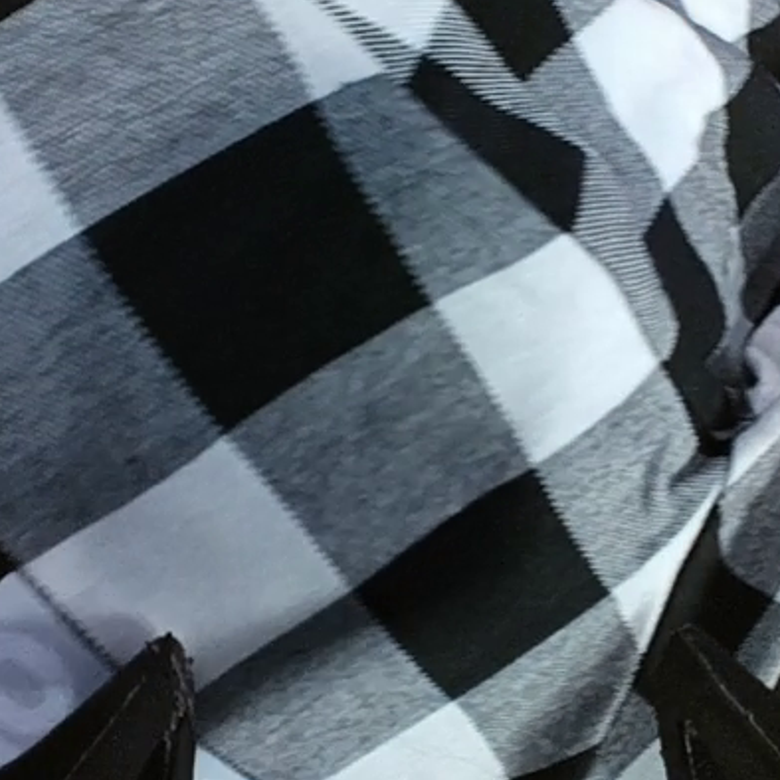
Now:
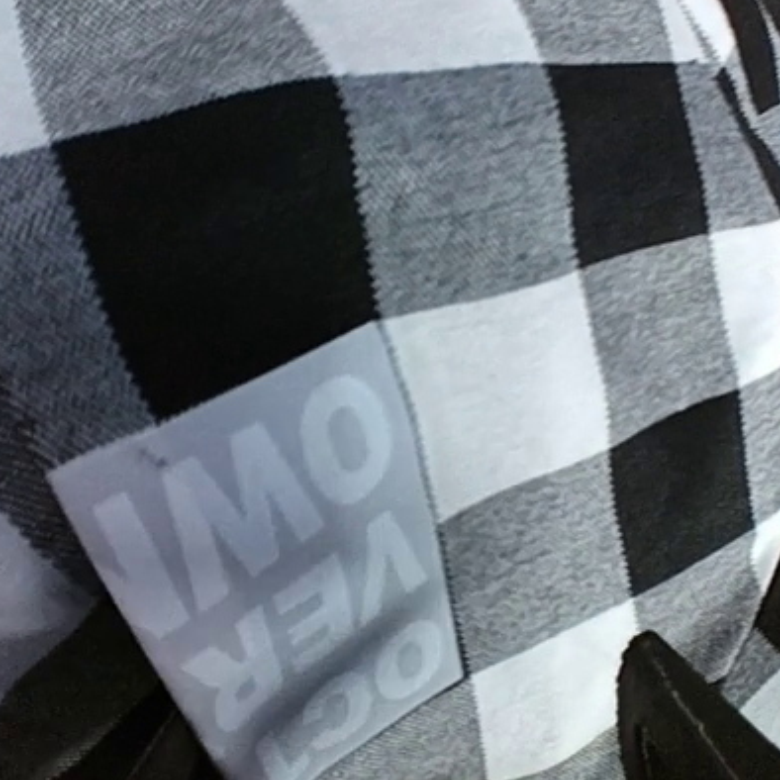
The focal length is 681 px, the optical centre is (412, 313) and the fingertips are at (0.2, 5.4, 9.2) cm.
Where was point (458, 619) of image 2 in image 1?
[246, 770]
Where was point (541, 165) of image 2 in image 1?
[109, 360]
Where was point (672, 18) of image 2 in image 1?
[301, 36]
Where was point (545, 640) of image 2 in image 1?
[361, 757]
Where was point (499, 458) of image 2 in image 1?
[214, 638]
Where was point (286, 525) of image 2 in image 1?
out of view
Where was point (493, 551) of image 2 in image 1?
[256, 713]
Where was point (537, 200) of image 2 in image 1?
[122, 397]
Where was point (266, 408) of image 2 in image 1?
out of view
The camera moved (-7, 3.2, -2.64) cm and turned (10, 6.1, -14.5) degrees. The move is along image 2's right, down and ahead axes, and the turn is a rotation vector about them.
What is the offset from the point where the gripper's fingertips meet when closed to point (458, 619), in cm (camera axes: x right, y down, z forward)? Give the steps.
Same point in image 1: (246, 770)
Lens distortion: too large to triangulate
Depth ≈ 10.5 cm
Right of the camera ≈ 0.8 cm
Down from the camera ≈ 5.1 cm
From the fingertips = (right, down, depth) - fingertips = (0.8, 5.1, 10.5) - (0.2, 5.4, 9.2) = (0.6, -0.3, 1.3) cm
Between the fingers? maybe
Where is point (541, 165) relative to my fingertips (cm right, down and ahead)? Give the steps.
Same point in image 1: (109, 360)
Lens distortion: large, but it has little effect on this depth
Without the rotation = (109, 360) rotated by (-10, -6.1, 14.5) degrees = (-6, 393)
Shift in x = -6 - 541 = -547 px
Pixels from centre = -6 - 412 = -418 px
Depth = (focal length × move right - pixels from centre × move ahead) / shift = (681 × (-7) - (-418) × (-2.64)) / (-547) = (-4767 - 1103.52) / (-547) = -5870.52 / (-547) = 10.7 cm
Right of the camera = (x - centre x) × depth / focal length = (541 - 412) × 10.7 / 681 = 2.0 cm
Down from the camera = (y - centre y) × depth / focal length = (165 - 313) × 10.7 / 681 = -2.3 cm
From the fingertips = (right, down, depth) - fingertips = (2.0, -2.3, 10.7) - (0.2, 5.4, 9.2) = (1.8, -7.7, 1.5) cm
Between the fingers? no
